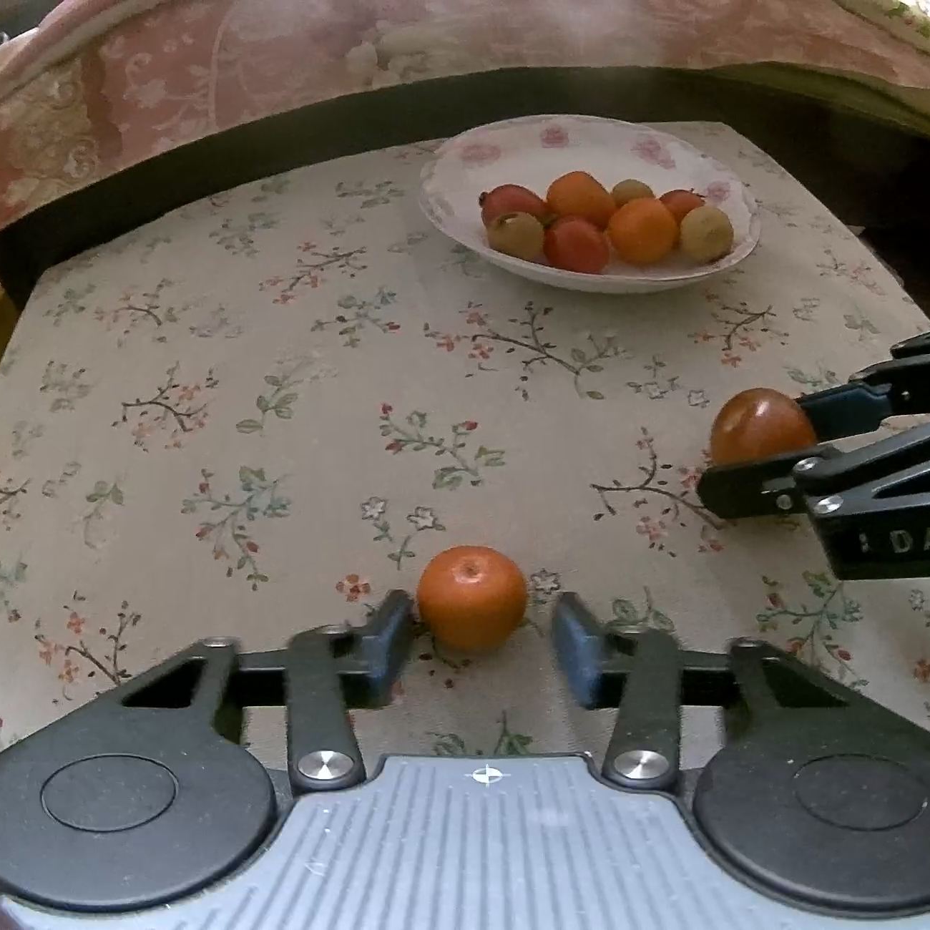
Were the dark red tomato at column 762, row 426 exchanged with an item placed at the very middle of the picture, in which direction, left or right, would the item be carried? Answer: right
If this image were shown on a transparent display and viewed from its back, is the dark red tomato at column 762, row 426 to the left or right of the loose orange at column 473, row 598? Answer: left
